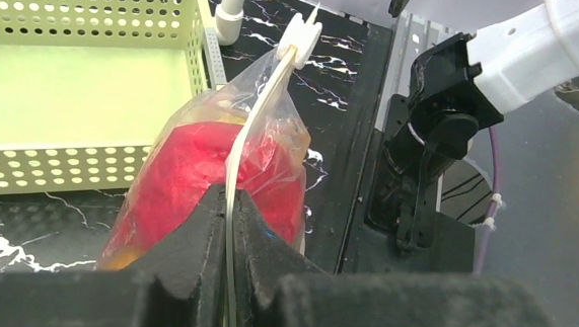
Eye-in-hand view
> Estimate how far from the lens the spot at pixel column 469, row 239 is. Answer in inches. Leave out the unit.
19.0
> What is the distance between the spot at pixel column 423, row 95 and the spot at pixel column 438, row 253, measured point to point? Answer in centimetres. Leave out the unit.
16.3
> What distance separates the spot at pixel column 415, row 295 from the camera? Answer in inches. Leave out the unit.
1.4
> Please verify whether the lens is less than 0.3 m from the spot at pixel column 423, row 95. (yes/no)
No.
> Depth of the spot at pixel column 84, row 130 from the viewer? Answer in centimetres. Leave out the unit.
41.5
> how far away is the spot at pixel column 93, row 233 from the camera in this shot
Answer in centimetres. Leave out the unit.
36.4
